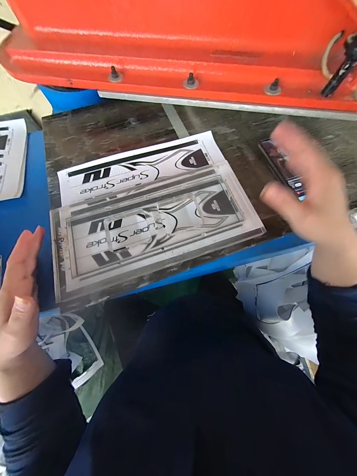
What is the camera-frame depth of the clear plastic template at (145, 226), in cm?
26.3
